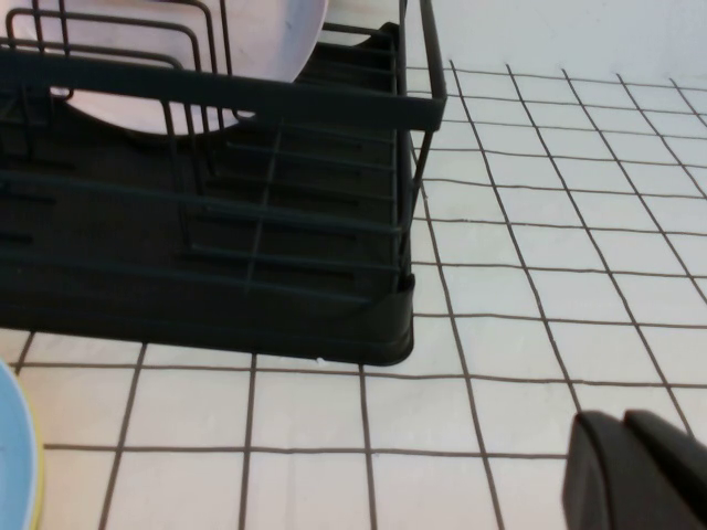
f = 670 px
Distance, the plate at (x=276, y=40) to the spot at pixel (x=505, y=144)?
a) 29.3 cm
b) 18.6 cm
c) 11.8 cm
b
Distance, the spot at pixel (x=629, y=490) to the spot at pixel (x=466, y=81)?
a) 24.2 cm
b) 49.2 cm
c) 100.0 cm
b
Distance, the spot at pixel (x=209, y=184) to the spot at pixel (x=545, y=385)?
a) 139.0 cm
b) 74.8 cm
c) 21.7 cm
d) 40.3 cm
c
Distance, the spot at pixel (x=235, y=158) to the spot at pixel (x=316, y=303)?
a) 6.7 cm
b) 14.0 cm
b
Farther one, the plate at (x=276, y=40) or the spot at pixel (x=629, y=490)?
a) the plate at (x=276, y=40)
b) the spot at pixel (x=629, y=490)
a
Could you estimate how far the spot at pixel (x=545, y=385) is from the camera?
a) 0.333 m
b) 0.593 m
a
